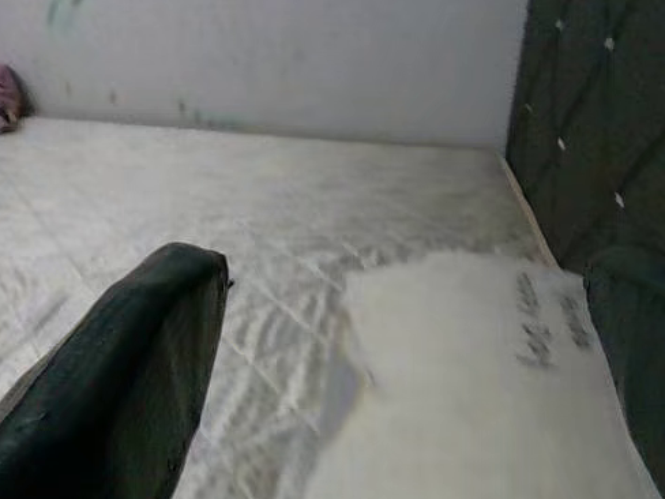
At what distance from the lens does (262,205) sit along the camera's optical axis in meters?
1.05

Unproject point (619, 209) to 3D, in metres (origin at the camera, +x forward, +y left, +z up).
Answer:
(0.660, -0.351, 0.049)

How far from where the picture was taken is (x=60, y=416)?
0.06 metres

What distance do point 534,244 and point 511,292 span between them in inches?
17.87

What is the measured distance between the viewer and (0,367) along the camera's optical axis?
65.2 centimetres

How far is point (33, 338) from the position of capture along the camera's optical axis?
696mm

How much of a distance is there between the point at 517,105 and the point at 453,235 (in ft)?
1.50

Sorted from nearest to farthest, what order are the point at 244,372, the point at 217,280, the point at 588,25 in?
1. the point at 217,280
2. the point at 244,372
3. the point at 588,25

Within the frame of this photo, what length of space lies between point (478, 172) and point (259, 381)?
76.7 centimetres

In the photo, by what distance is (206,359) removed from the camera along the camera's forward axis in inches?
3.76

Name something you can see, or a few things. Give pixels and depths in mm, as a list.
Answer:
- headboard [662, 86]: 576 mm

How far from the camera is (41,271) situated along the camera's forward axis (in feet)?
2.71

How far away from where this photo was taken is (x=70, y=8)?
1365mm

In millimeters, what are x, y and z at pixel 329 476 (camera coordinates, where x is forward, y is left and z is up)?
(395, 2, -158)

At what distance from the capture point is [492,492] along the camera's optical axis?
1.094 ft

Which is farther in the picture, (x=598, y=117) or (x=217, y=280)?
(x=598, y=117)

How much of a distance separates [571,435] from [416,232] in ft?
2.02

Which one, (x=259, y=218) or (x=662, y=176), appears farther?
(x=259, y=218)
